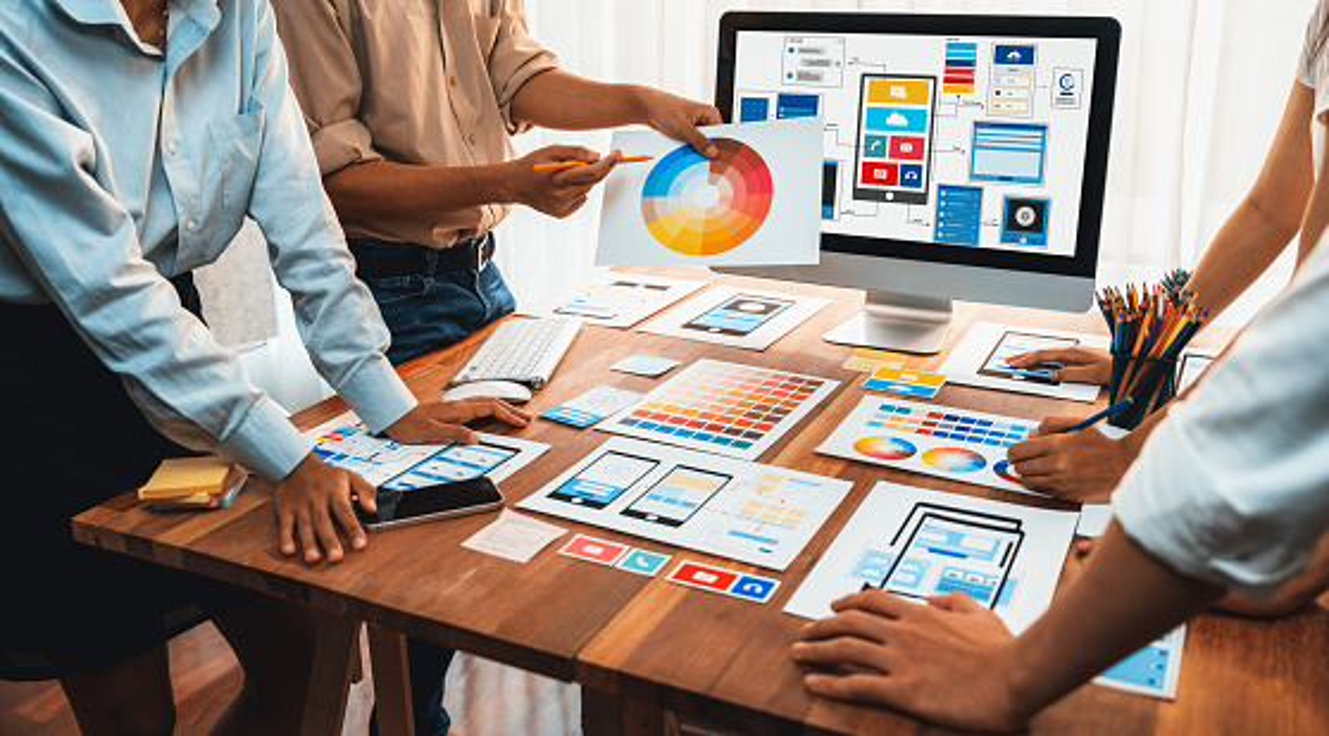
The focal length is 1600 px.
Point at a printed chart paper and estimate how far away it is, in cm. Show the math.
Pixel: (694, 501)
Edge pixels: (525, 499), (830, 515)
Apparent span = sqrt((830 - 525)^2 + (515 - 499)^2) = 305 px
Physical span: about 31.2 cm
Depth = focal length * physical span / apparent span = 1600 * 31.2 / 305 = 163.7 cm
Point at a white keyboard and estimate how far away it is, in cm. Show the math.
Pixel: (522, 351)
Edge pixels: (448, 382), (579, 327)
Apparent span = sqrt((579 - 448)^2 + (382 - 327)^2) = 142 px
Physical span: about 17.8 cm
Depth = focal length * physical span / apparent span = 1600 * 17.8 / 142 = 200.6 cm
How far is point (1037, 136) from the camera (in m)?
1.941
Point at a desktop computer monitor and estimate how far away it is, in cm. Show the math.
Pixel: (939, 156)
Edge pixels: (720, 41), (1096, 236)
Apparent span = sqrt((1096 - 720)^2 + (236 - 41)^2) = 424 px
Physical span: about 52.8 cm
Depth = focal length * physical span / apparent span = 1600 * 52.8 / 424 = 199.2 cm
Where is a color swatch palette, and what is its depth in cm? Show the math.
Pixel: (722, 408)
Edge pixels: (596, 427), (830, 394)
Apparent span = sqrt((830 - 596)^2 + (427 - 394)^2) = 236 px
Physical span: about 27.3 cm
Depth = focal length * physical span / apparent span = 1600 * 27.3 / 236 = 185.1 cm
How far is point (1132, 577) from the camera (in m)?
1.199
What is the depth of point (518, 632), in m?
1.427
